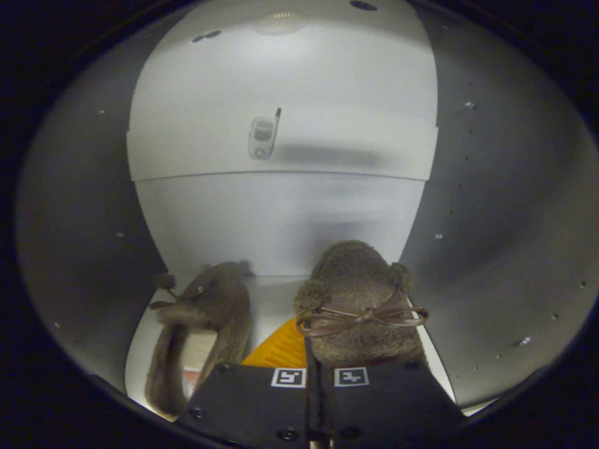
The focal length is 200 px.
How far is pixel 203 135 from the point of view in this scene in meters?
0.17

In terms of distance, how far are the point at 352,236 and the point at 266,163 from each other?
0.416 ft

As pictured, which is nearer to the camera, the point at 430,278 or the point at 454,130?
the point at 454,130

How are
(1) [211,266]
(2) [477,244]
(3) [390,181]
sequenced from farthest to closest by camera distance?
(1) [211,266] > (3) [390,181] > (2) [477,244]

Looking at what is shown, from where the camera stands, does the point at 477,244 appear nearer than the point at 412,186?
Yes

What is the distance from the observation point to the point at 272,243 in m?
0.23

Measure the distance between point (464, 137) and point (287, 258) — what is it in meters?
0.23

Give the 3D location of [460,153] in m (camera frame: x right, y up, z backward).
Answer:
(0.132, 0.072, -0.121)

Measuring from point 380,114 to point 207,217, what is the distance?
21.4 cm

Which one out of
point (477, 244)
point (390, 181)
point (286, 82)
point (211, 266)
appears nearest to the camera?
point (477, 244)

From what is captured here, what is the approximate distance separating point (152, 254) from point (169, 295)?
0.07m

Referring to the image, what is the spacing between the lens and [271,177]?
189 millimetres

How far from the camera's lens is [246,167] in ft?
0.60

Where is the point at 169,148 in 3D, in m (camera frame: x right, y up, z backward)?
(-0.138, 0.092, -0.168)

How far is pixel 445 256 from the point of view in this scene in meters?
0.15

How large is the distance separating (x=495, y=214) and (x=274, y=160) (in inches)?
7.45

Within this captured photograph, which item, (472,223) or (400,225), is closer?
(472,223)

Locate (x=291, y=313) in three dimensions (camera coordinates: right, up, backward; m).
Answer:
(-0.011, -0.111, -0.203)

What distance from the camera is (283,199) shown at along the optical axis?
0.658 ft

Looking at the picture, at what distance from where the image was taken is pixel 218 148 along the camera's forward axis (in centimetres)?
17.3

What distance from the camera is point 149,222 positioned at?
215 mm

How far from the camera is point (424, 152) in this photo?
0.546ft

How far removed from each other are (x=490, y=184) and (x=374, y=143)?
0.11 metres
